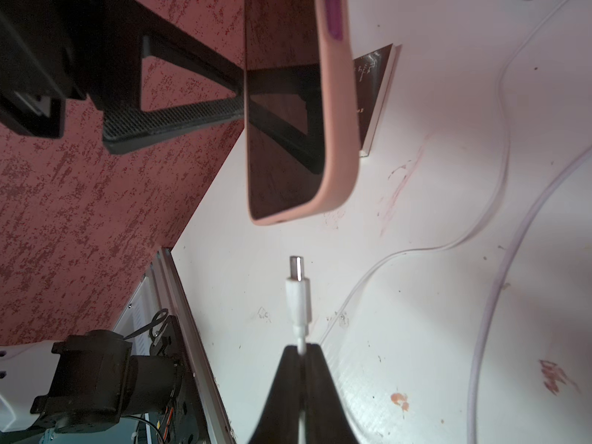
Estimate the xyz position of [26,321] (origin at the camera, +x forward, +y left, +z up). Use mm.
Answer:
(535, 570, -196)

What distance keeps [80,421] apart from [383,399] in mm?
292

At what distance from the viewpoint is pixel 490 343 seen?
0.542 ft

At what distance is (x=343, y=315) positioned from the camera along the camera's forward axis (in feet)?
0.790

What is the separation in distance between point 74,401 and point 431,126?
0.440 m

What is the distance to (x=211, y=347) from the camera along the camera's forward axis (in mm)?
352

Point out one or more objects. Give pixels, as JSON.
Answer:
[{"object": "cable", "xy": [297, 296]}]

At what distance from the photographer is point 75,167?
48.2cm

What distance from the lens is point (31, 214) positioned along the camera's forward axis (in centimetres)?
47.5

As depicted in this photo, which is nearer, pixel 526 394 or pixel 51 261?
pixel 526 394

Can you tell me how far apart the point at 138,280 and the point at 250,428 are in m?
0.503

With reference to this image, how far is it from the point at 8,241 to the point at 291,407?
0.672 m

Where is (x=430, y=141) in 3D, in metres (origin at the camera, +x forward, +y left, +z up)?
(0.246, -0.135, 0.075)

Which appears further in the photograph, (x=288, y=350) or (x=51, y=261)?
(x=51, y=261)

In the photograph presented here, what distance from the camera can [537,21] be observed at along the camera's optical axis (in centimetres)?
22.0

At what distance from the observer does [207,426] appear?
11.76 inches

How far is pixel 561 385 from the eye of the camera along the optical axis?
14.0cm

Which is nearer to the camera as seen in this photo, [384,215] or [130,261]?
[384,215]
